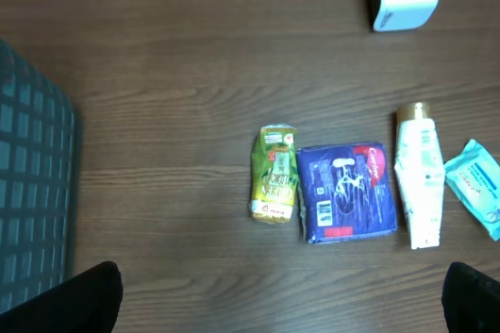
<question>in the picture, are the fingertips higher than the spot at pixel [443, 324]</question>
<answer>yes</answer>
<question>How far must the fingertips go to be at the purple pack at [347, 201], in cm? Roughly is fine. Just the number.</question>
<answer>32</answer>
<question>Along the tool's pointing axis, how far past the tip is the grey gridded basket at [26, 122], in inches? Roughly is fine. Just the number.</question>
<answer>9</answer>
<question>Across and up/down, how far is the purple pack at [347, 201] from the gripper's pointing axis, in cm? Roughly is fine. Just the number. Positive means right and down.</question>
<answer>9, 14</answer>
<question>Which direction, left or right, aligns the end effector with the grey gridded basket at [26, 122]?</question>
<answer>left</answer>
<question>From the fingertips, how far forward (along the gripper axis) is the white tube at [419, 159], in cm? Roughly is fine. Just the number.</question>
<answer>33</answer>
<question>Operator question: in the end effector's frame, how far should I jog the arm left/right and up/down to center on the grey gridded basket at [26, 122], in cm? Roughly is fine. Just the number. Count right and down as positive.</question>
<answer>-26, 2</answer>
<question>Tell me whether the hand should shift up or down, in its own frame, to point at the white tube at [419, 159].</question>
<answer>down</answer>
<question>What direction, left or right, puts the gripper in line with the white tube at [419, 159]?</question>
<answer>right</answer>
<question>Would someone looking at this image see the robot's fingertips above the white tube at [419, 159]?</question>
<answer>no</answer>
